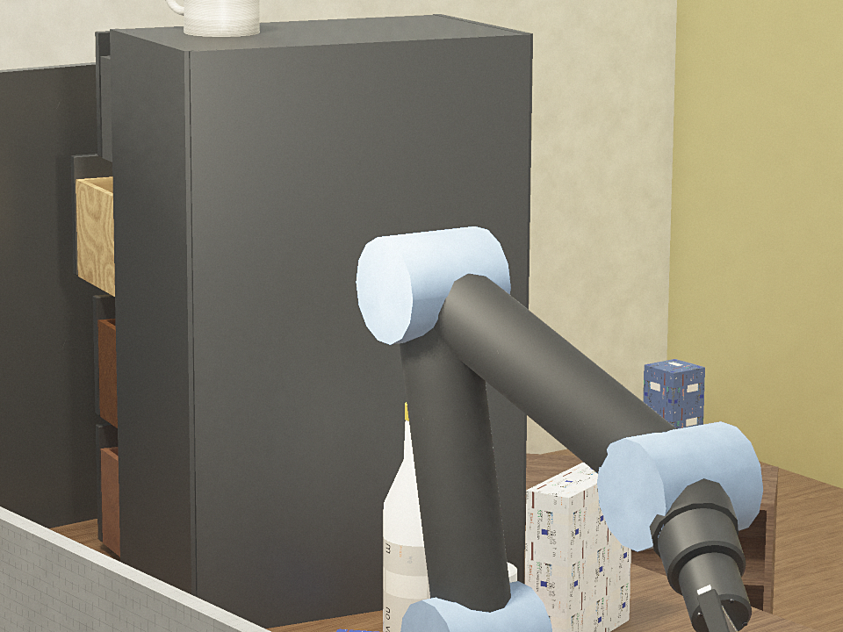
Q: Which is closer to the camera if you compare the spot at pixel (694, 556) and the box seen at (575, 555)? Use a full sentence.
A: Looking at the spot at pixel (694, 556) and the box seen at (575, 555), the camera sits closer to the spot at pixel (694, 556).
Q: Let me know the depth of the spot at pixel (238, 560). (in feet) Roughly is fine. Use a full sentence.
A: The distance from the camera to the spot at pixel (238, 560) is 10 ft.
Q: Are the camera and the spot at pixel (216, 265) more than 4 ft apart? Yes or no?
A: Yes
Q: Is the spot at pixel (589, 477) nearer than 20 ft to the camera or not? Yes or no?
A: Yes
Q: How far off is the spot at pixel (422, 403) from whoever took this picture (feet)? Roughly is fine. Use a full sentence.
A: From the viewpoint of this photo, the spot at pixel (422, 403) is 8 ft away.
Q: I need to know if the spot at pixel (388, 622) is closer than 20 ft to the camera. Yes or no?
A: Yes
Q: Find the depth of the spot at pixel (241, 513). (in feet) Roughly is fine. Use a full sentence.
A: Judging by eye, the spot at pixel (241, 513) is 10 ft from the camera.
